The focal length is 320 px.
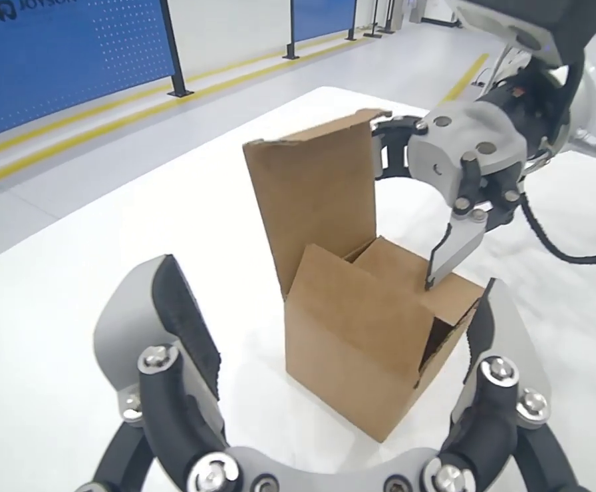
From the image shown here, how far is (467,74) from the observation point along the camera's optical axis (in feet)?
10.100

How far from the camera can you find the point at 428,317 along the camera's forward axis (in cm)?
13.6

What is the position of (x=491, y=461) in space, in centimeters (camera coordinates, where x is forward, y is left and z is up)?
(5.9, -4.1, -4.6)

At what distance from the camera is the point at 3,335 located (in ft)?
0.811

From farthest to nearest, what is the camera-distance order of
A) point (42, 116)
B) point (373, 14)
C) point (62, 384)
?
point (373, 14) > point (42, 116) > point (62, 384)

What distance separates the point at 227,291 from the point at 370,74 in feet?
10.554

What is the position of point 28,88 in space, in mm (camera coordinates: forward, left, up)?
(1636, 1315, 765)

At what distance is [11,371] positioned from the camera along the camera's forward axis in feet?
0.741

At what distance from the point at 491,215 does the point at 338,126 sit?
0.109 meters

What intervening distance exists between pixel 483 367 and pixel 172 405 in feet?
0.260

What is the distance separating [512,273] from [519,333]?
24.7 centimetres

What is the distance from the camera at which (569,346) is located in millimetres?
233

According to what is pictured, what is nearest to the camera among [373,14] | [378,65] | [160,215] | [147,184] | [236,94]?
[160,215]

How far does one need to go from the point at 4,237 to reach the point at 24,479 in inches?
57.71

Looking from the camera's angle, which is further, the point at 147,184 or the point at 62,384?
the point at 147,184

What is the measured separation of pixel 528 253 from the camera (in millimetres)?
315

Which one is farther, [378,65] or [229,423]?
[378,65]

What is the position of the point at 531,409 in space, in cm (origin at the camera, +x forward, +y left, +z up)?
(7.2, -6.0, -4.2)

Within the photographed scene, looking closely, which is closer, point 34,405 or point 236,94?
point 34,405

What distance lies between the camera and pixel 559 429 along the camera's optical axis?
18.6 cm

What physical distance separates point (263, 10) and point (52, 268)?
3078 mm

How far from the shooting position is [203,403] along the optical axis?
80mm

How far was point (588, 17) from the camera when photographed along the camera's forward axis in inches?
4.32
